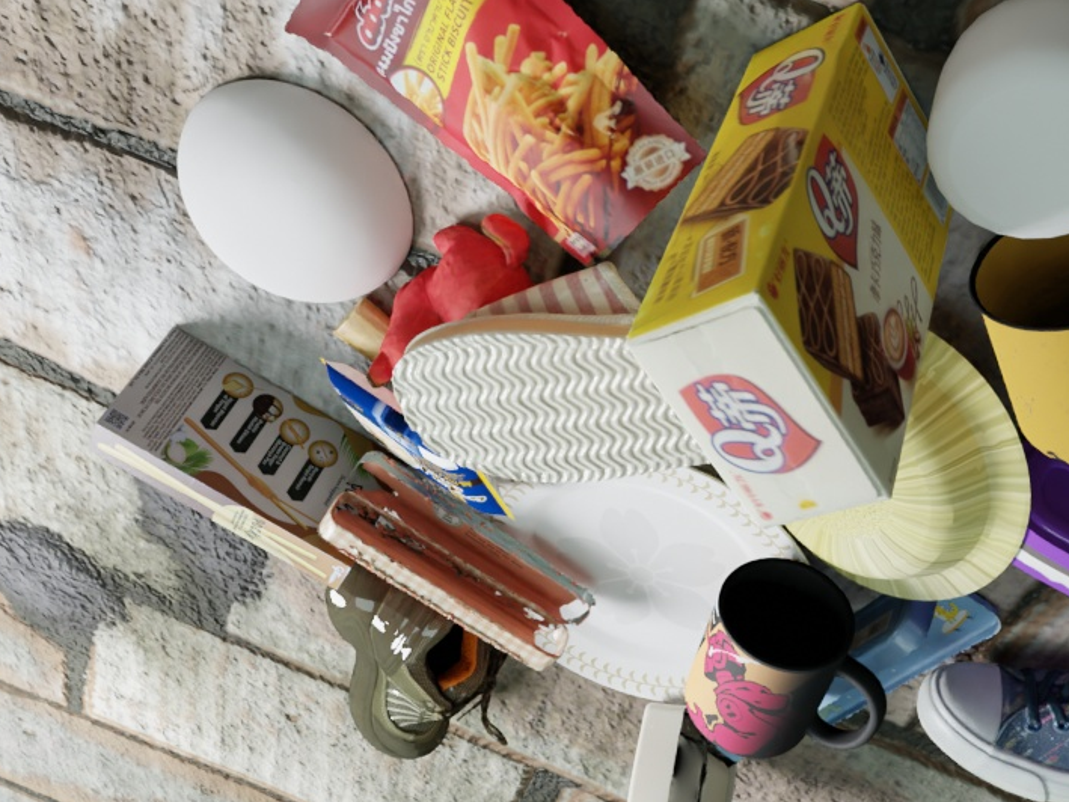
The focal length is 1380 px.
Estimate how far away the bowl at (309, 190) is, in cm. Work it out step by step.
Opposite edges: (179, 190), (408, 192)
Actual size ~ 13.4 cm
Size in pixels = sqrt((408 - 179)**2 + (192 - 190)**2) = 229 px
Depth = focal length * actual size / size in pixels = 1380 * 13.4 / 229 = 80.8 cm
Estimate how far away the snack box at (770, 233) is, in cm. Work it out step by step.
Opposite edges: (859, 4), (750, 508)
Actual size ~ 22.4 cm
Size in pixels = sqrt((859 - 750)**2 + (508 - 4)**2) = 516 px
Depth = focal length * actual size / size in pixels = 1380 * 22.4 / 516 = 59.9 cm
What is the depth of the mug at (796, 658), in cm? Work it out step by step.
Opposite edges: (683, 693), (885, 693)
Actual size ~ 12.2 cm
Size in pixels = 885 - 683 = 202 px
Depth = focal length * actual size / size in pixels = 1380 * 12.2 / 202 = 83.3 cm
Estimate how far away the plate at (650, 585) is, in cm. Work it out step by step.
Opposite edges: (521, 538), (792, 538)
Actual size ~ 17.8 cm
Size in pixels = 792 - 521 = 271 px
Depth = focal length * actual size / size in pixels = 1380 * 17.8 / 271 = 90.6 cm
